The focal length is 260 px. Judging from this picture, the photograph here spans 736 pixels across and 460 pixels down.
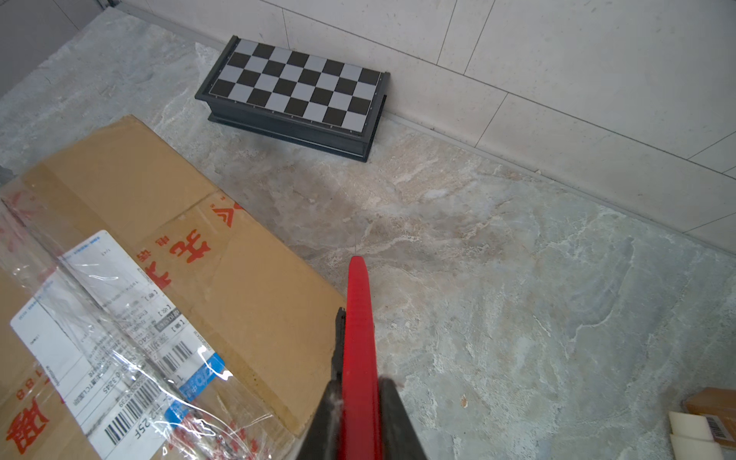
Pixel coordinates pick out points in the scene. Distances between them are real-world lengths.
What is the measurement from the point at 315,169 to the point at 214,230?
20.3cm

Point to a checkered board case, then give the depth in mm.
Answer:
(294, 96), 361 mm

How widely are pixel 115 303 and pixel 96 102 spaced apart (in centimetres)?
41.5

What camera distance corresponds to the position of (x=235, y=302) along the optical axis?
178 millimetres

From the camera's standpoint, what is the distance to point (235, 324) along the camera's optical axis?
17.4cm

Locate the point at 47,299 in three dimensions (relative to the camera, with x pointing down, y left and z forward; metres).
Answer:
(0.030, 0.201, 0.169)

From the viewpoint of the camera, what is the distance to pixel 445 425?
0.884 ft

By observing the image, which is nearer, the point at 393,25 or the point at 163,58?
the point at 393,25

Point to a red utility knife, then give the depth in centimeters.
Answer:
(358,318), 11.1 centimeters

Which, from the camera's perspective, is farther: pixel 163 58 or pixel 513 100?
pixel 163 58

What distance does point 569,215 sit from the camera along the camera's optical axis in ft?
1.16

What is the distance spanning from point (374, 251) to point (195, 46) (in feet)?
1.50

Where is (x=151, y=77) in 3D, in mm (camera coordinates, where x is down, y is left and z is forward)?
(-260, 327, 417)

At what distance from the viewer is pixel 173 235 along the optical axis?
0.615ft

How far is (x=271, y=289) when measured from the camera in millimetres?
183

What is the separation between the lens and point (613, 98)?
0.938 ft

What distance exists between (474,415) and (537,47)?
375 mm

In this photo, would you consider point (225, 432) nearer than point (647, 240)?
Yes

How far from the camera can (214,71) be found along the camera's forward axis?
0.37m
